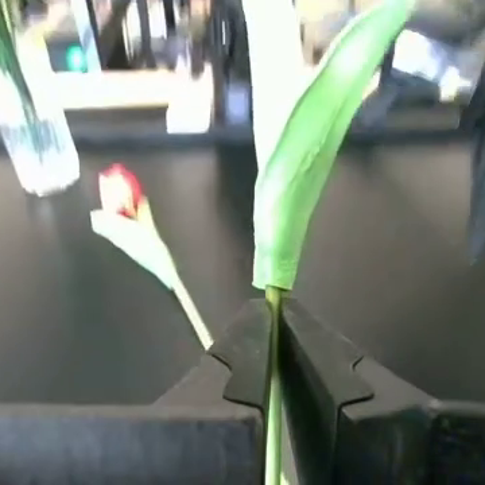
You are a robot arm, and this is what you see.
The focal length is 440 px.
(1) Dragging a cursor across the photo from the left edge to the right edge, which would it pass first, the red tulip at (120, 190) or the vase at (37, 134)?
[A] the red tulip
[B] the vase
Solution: B
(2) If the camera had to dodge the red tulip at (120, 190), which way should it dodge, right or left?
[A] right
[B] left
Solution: A
